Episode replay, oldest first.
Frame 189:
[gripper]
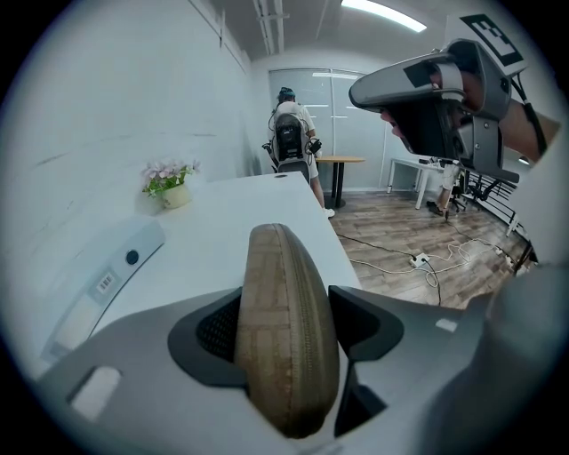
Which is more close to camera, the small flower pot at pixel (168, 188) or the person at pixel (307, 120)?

The small flower pot.

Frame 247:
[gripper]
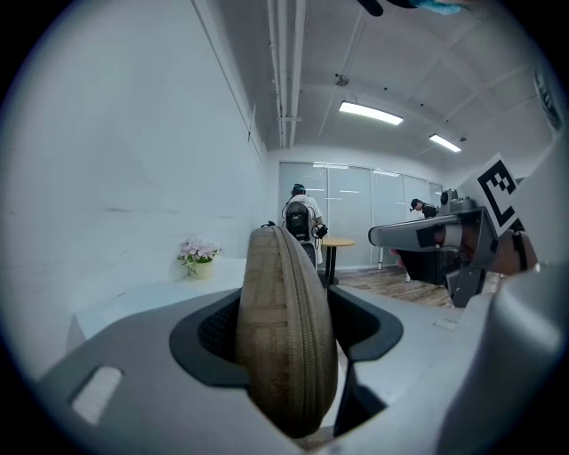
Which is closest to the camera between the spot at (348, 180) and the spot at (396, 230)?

The spot at (396, 230).

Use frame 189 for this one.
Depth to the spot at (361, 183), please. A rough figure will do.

Around 247 cm.

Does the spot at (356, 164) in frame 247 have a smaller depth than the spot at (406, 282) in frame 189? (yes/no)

No.

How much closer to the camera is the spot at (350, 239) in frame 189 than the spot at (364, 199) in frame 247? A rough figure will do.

141 cm.

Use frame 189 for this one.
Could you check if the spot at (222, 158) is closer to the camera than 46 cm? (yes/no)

No.

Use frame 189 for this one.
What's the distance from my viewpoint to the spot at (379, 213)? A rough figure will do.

Around 169 cm.

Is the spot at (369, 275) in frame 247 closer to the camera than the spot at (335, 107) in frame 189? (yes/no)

No.

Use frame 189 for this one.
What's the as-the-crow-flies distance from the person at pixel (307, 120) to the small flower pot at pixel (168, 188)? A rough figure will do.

Around 131 cm.

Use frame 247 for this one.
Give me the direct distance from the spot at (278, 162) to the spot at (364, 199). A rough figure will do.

Around 202 cm.

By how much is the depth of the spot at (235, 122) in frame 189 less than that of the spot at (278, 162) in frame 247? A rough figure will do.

152 cm.

